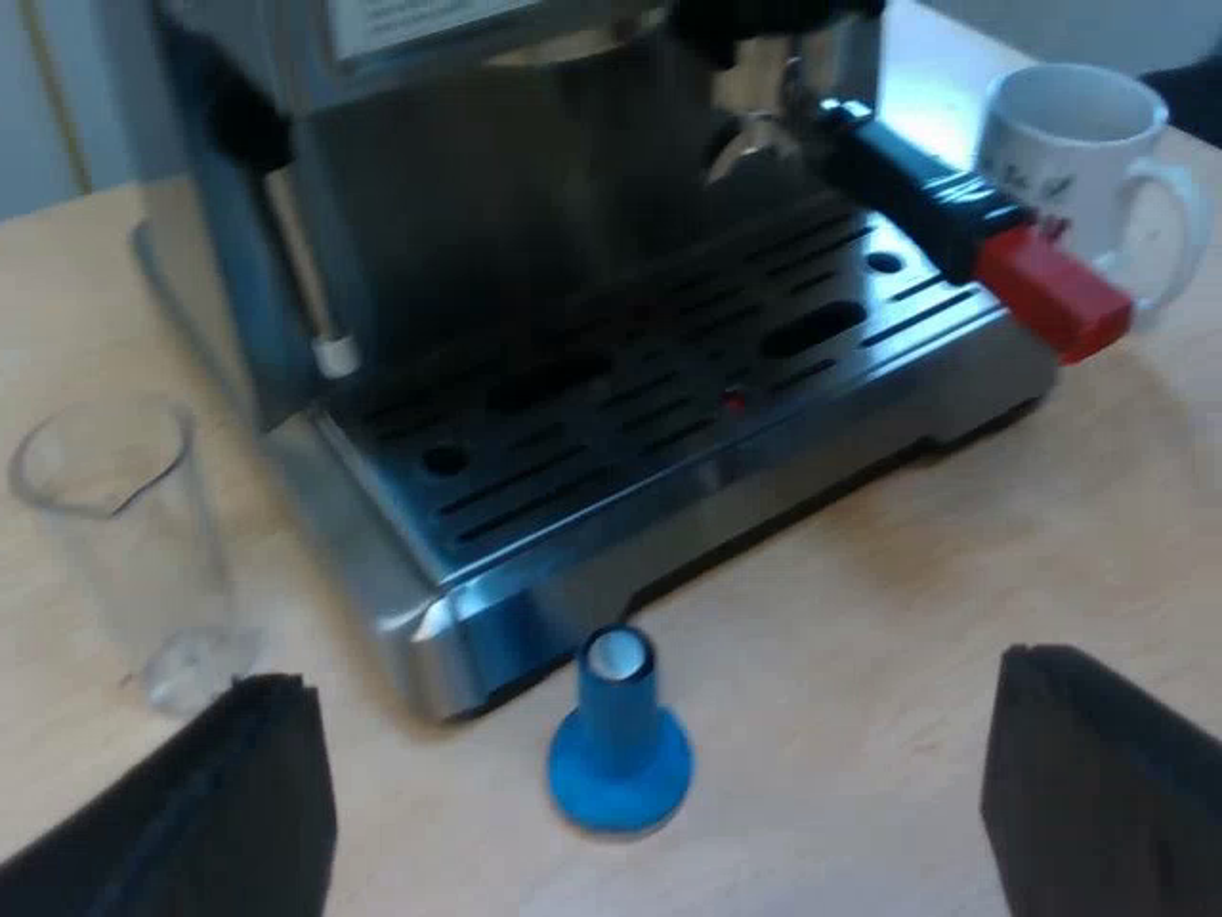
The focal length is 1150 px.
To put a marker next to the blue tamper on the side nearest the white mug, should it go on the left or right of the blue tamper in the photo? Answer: Right
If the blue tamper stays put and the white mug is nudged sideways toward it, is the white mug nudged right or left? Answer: Left
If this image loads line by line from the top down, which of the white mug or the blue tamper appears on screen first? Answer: The white mug
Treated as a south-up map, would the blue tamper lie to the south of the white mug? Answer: No
